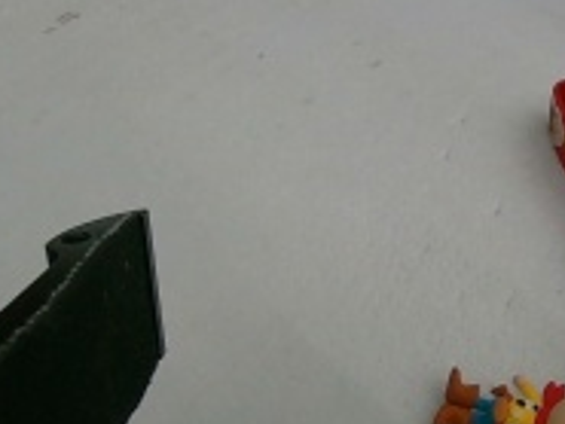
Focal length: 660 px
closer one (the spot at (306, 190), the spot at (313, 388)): spot at (313, 388)
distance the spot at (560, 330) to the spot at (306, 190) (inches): 3.5
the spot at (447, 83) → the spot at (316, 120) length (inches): 2.1
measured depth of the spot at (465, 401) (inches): 6.3
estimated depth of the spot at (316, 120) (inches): 9.2
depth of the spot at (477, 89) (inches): 9.4
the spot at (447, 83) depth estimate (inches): 9.5
